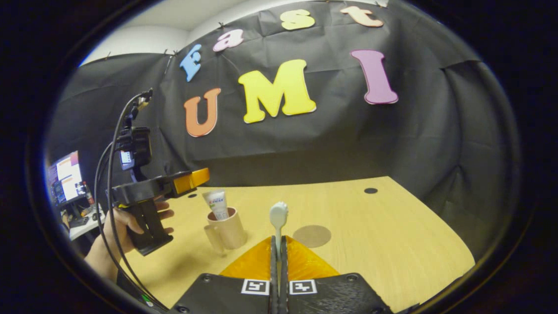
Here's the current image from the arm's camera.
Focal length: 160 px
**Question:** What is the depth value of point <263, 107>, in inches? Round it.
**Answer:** 28 in

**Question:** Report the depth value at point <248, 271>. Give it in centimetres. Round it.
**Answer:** 8 cm

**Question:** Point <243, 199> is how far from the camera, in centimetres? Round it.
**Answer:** 63 cm

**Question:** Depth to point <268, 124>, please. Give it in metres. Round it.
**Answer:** 0.71 m

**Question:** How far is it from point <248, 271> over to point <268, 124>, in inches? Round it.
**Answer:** 27 in

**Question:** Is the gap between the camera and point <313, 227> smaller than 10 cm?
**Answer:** no

